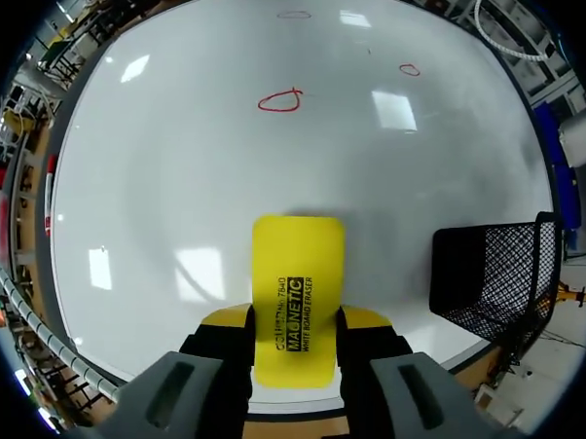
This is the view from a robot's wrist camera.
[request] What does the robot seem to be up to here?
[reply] It seems to be wiping red marker marks off a whiteboard with an eraser.
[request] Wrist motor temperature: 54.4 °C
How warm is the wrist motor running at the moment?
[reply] The wrist motor is at 54.4 °C.
[request] Depth estimate for the surface at (305, 218), please. Round it.
[reply] approx. 4 inches
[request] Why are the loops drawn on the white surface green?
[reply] They're red, not green.
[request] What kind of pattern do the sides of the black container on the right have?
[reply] An open mesh pattern
[request] Looking at this photo, is the eraser at pixel (298, 302) farther from the camera than the surface at (315, 74)?
[reply] no
